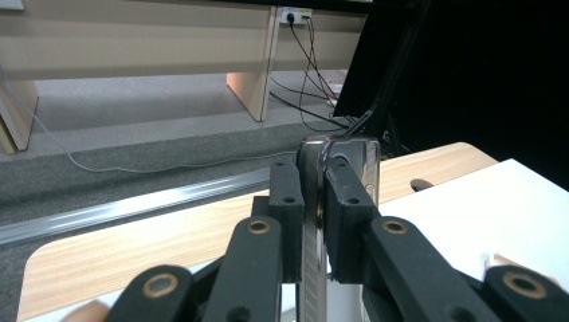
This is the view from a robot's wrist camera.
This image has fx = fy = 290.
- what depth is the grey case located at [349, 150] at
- About 120mm from the camera.
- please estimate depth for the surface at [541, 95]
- It's about 955mm away.
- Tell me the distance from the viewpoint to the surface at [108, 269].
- It's about 305mm away.
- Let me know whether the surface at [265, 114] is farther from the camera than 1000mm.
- Yep.
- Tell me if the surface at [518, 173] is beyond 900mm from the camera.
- Nope.
